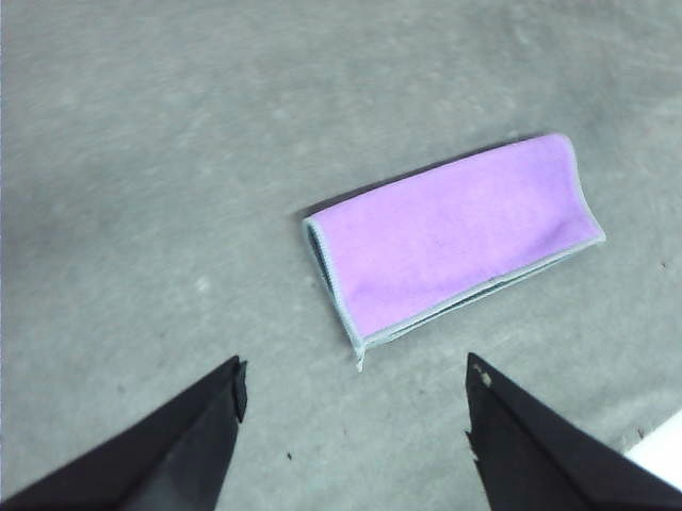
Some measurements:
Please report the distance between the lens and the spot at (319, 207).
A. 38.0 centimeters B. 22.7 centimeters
A
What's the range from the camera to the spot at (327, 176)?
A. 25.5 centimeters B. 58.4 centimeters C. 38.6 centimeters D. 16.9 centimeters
C
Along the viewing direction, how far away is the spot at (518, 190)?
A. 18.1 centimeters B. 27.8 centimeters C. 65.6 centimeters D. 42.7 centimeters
D
